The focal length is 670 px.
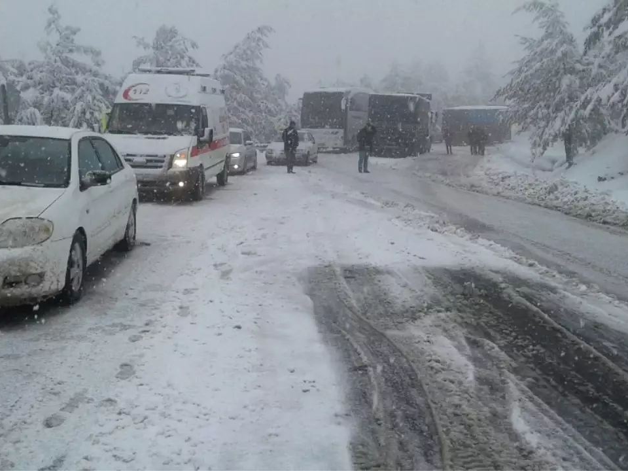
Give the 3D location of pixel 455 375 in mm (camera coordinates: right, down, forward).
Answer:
(1003, 993, 4757)

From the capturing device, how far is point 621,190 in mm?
16664

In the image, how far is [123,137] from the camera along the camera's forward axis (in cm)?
1428

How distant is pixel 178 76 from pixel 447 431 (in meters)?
13.5

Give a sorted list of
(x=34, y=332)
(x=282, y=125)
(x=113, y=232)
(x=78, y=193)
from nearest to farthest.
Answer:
(x=34, y=332)
(x=78, y=193)
(x=113, y=232)
(x=282, y=125)

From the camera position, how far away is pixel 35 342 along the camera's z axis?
17.6 feet

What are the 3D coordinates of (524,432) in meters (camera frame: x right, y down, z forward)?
(1.23, 1.15, 3.92)

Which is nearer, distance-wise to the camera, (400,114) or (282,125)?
(400,114)

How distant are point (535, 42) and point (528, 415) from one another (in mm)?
27498

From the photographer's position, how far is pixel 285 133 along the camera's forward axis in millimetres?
24021

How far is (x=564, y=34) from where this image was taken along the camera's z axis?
1024 inches

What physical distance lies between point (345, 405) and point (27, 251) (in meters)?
3.10

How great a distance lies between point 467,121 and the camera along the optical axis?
194ft

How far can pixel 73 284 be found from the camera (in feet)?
21.0

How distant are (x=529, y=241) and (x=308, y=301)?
4916mm

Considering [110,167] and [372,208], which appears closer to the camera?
[110,167]

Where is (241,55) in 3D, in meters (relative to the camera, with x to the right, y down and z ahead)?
(-5.52, -13.78, 51.64)

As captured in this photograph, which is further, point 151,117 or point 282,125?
point 282,125

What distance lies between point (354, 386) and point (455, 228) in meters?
6.94

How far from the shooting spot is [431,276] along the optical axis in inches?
303

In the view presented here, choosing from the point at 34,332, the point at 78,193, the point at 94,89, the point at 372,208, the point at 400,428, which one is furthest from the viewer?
the point at 94,89

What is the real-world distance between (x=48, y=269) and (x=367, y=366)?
9.53ft

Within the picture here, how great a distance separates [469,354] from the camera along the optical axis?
5.19 metres
